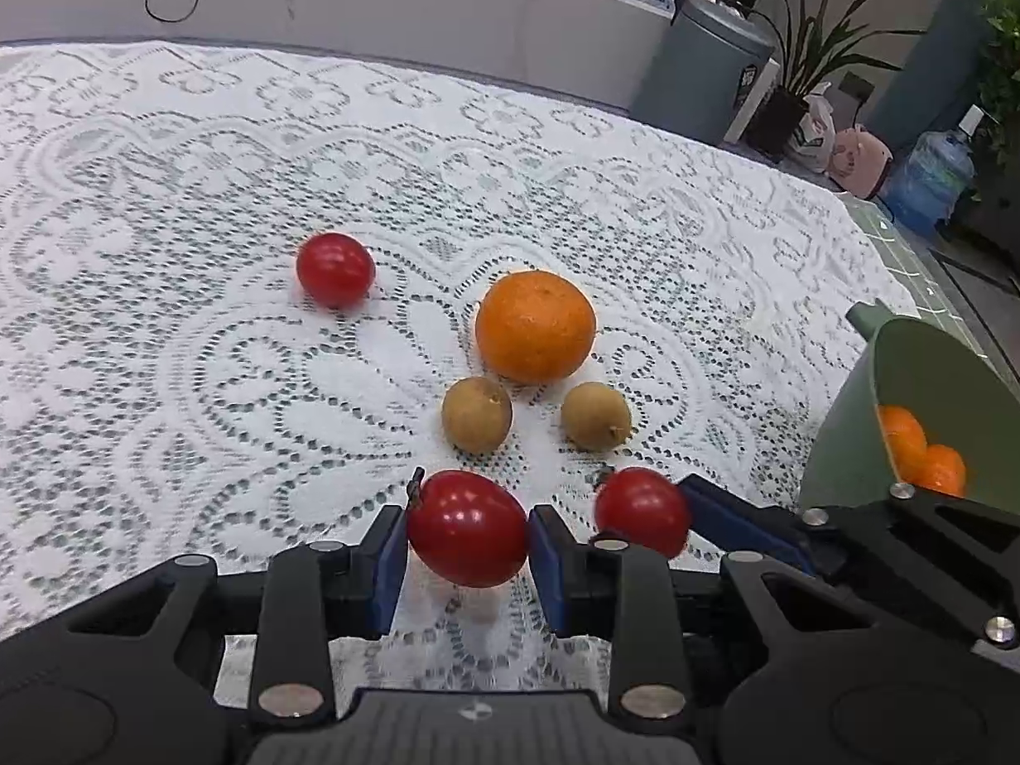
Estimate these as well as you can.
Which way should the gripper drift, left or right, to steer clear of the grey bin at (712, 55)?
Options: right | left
left
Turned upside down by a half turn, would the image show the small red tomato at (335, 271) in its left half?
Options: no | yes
no
